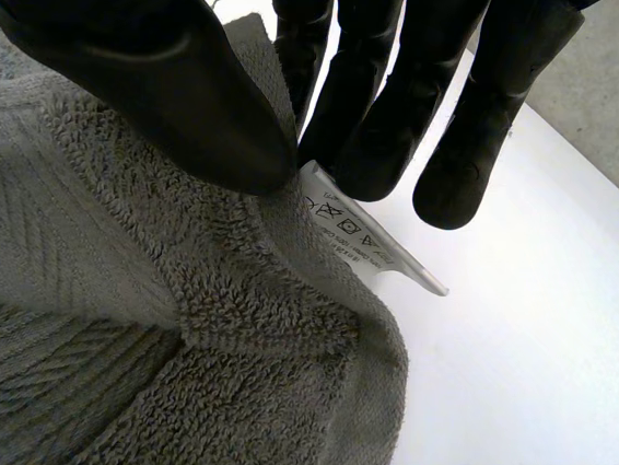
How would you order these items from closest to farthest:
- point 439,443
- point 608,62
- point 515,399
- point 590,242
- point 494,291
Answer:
point 439,443, point 515,399, point 494,291, point 590,242, point 608,62

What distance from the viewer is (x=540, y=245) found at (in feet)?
0.999

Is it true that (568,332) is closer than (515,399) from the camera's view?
No

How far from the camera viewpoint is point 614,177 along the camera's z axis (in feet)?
1.764

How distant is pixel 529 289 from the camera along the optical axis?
26.1 centimetres

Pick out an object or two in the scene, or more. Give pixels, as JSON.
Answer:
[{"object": "white care label", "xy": [369, 237]}]

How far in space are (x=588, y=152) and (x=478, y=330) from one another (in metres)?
0.450

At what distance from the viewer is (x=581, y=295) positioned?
289 millimetres

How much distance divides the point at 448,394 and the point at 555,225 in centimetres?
21.9

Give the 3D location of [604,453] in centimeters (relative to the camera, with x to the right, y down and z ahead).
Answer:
(14.5, 10.9, 21.1)

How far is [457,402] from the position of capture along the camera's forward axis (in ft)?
0.597

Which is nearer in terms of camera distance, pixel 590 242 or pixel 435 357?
pixel 435 357

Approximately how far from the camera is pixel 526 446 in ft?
0.615

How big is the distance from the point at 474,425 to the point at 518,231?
165 mm

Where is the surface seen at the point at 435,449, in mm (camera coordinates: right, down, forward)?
(48, 83, 164)

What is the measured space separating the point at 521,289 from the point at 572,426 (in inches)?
3.01

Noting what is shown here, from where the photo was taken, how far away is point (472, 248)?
0.841ft

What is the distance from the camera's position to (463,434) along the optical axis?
0.174 meters
